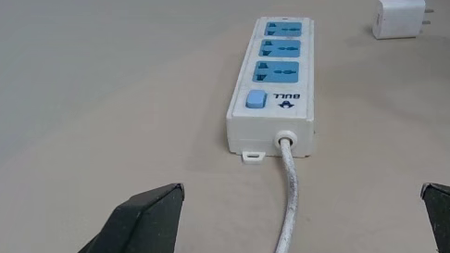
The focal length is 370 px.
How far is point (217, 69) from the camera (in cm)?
34.3
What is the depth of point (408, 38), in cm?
38.3
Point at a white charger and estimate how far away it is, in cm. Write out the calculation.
Pixel: (400, 16)
Edges: (375, 19), (423, 16)
Size in the image = sqrt((423 - 375)^2 + (19 - 16)^2) = 48 px
Real size ≈ 4.7 cm
Depth = focal length * real size / size in the image = 370 * 4.7 / 48 = 36.2 cm
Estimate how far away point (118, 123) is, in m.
0.28
